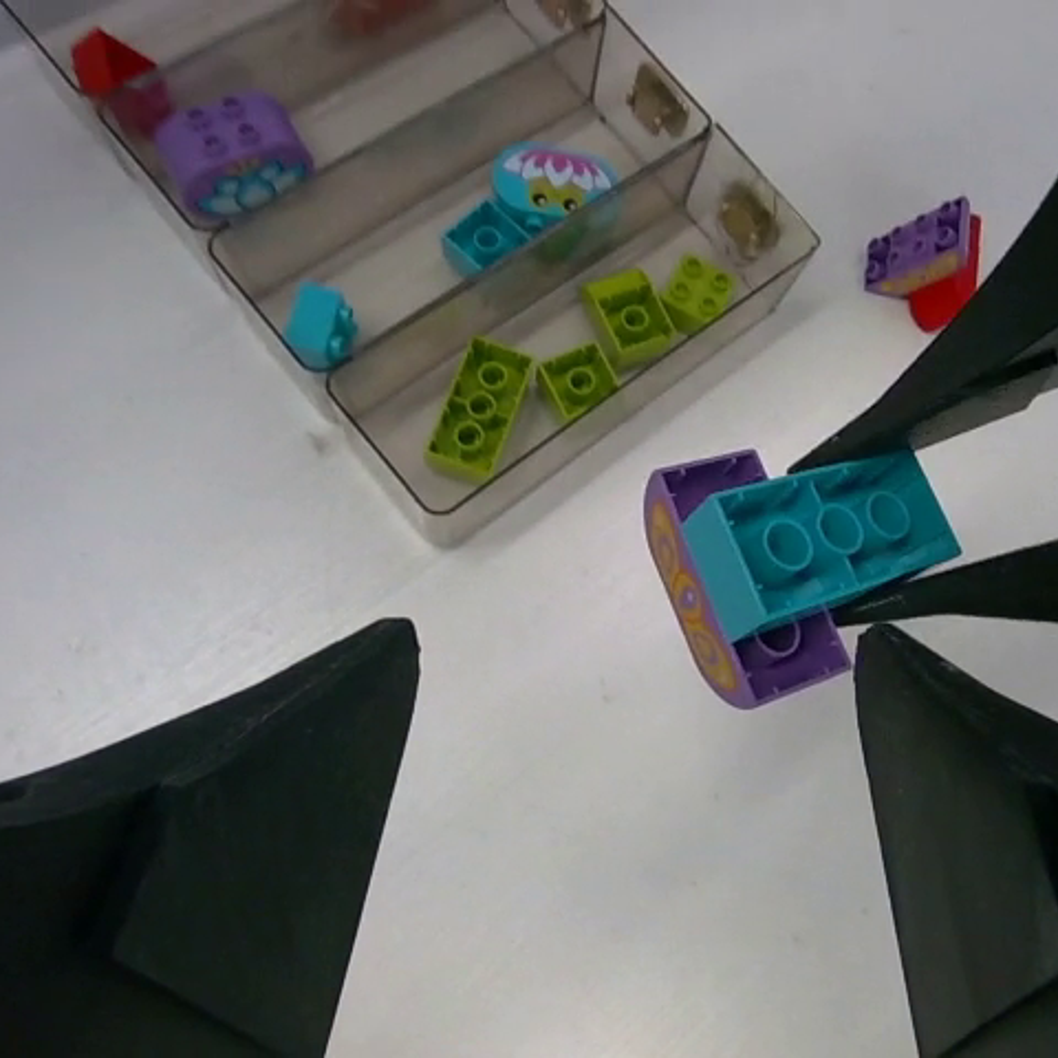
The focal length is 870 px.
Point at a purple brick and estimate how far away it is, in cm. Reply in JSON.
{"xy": [922, 252], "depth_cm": 44.7}
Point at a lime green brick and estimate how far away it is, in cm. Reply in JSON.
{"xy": [481, 406], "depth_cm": 40.6}
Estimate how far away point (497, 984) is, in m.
0.363
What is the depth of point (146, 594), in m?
0.372
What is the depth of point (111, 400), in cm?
38.9
